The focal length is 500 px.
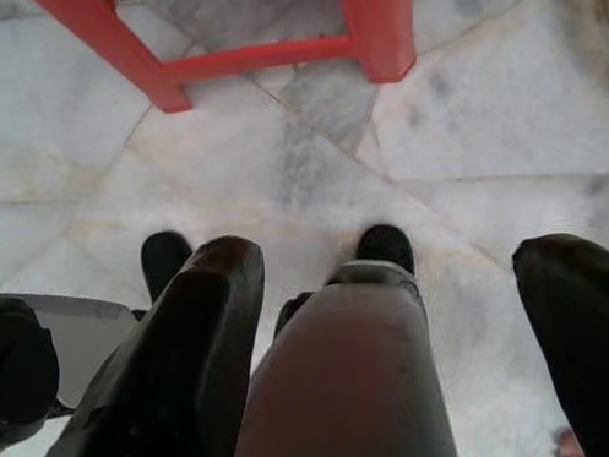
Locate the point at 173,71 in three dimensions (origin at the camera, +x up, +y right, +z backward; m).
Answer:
(0.165, -0.137, -0.520)

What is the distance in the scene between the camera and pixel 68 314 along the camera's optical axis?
1.276 feet

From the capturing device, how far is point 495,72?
600 mm

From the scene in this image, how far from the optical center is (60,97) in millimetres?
676

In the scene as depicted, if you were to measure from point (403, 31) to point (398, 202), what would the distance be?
21.9 centimetres

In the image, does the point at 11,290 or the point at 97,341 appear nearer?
the point at 97,341

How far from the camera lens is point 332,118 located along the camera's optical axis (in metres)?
0.630

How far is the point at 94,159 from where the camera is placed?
0.675 metres

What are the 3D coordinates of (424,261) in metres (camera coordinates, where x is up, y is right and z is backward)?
(-0.042, 0.154, -0.638)

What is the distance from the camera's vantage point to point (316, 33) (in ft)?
2.047

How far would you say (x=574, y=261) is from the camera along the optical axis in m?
0.084

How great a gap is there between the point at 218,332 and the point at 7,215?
29.40 inches

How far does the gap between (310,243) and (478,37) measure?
1.090 ft

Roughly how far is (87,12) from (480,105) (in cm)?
44.5

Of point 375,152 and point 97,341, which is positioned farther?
point 375,152

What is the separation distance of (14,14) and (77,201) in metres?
0.273

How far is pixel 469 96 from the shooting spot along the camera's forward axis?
1.988ft

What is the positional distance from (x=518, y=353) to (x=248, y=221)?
1.254 ft

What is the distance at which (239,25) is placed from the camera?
0.636 m

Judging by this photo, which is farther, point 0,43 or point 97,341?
point 0,43

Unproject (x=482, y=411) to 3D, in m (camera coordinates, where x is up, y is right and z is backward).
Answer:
(-0.231, 0.226, -0.637)
